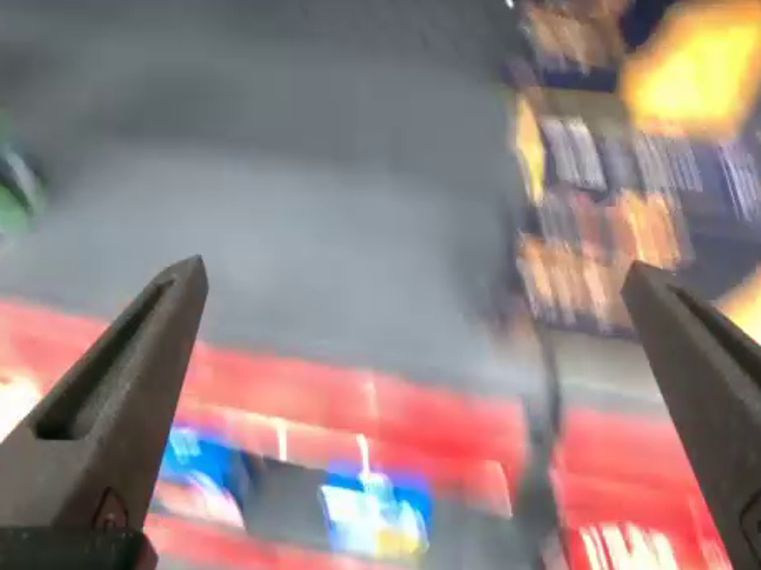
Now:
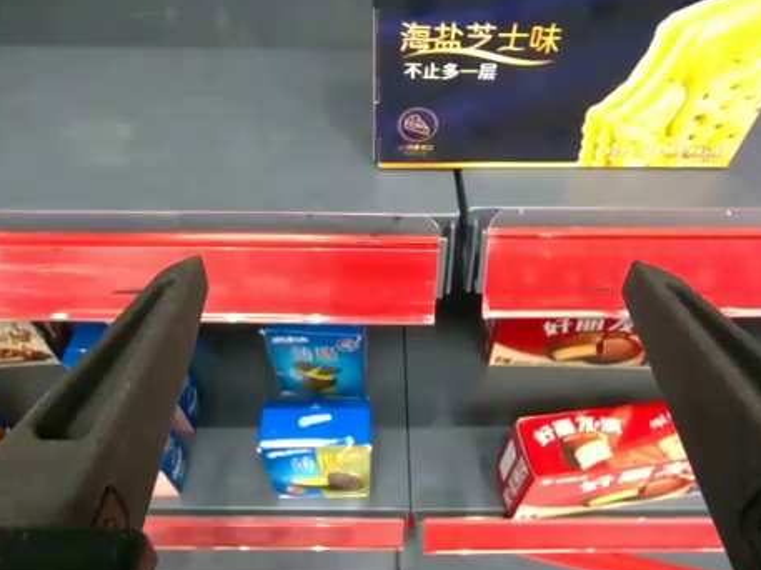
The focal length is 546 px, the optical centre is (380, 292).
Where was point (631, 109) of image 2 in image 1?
hidden
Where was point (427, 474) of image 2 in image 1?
[471, 547]
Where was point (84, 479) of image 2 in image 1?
on the gripper
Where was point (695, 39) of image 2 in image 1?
out of view
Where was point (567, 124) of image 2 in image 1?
hidden
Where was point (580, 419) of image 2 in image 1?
[632, 536]
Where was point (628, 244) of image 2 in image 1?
hidden
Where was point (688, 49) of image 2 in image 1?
out of view
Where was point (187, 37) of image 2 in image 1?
[329, 159]
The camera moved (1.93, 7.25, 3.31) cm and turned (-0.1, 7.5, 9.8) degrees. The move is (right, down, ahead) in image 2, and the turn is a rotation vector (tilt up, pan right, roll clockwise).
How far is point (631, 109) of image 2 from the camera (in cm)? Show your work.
Same point in image 1: hidden, so can't triangulate
Estimated depth ≈ 22.6 cm
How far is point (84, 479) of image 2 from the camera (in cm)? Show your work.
Same point in image 1: it moves with the camera, so can't triangulate
Estimated depth ≈ 7.0 cm
